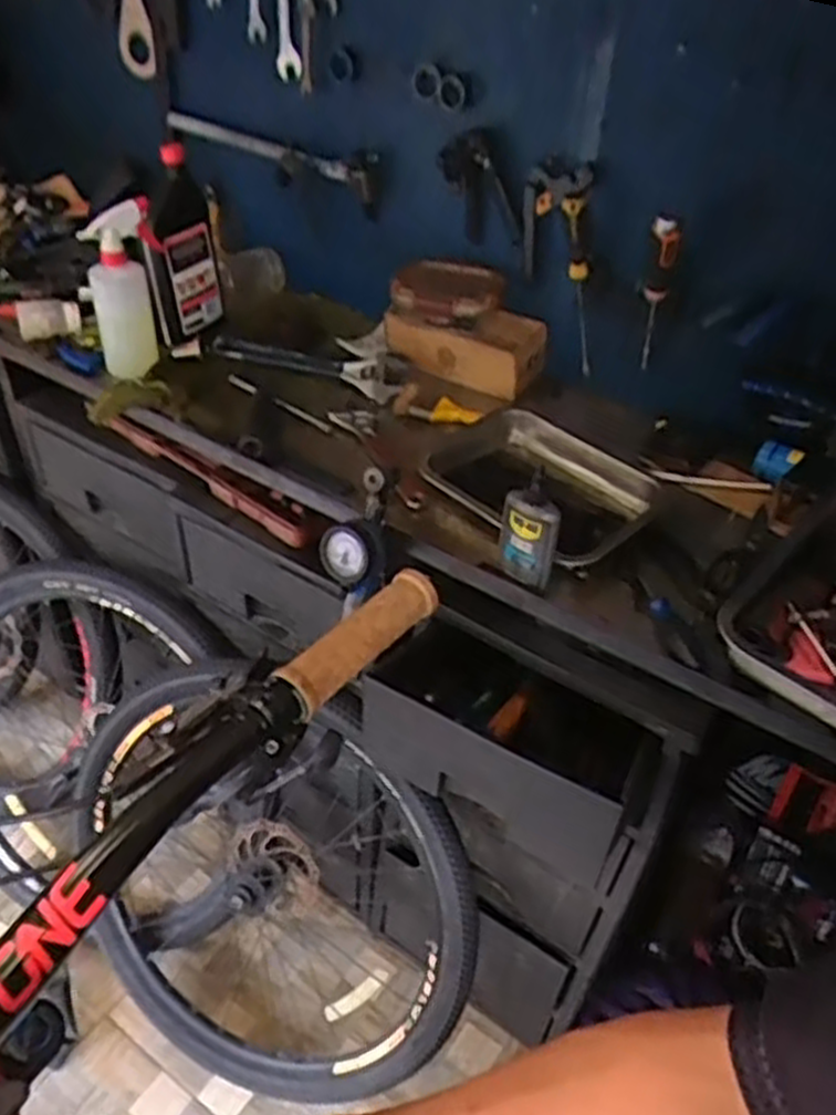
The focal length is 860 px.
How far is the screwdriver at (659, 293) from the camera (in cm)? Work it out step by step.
Opposite edges: (669, 217), (643, 370)
True size across the line of sight ≈ 18.5 cm
Size in pixels = √((669 - 643)² + (370 - 217)²) = 155 px
Depth = focal length × true size / size in pixels = 860 × 18.5 / 155 = 102.6 cm
